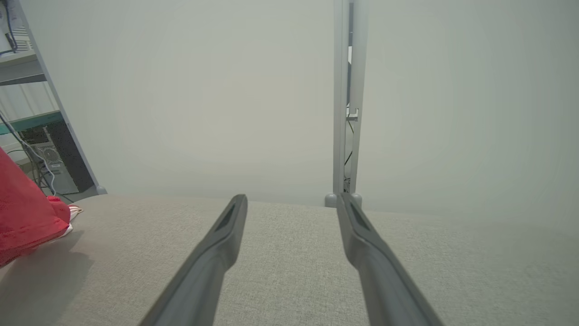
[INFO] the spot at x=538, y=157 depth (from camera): 0.54m
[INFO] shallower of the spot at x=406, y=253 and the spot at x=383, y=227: The spot at x=406, y=253
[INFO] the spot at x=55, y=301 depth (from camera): 0.26m
